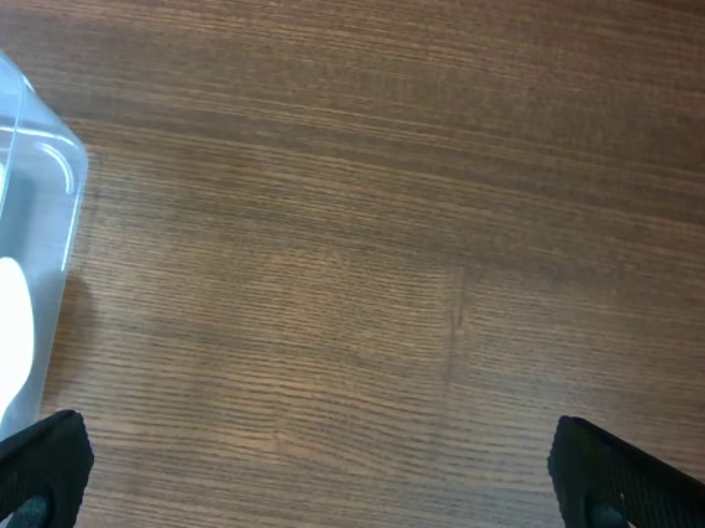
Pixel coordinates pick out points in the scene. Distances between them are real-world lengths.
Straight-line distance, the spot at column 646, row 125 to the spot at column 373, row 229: 0.16 m.
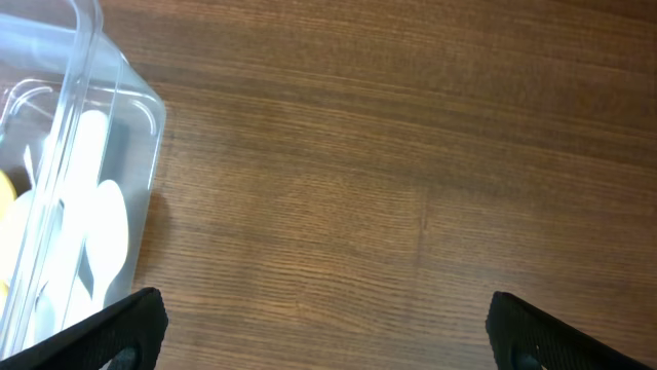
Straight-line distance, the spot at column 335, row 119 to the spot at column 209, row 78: 0.09 m.
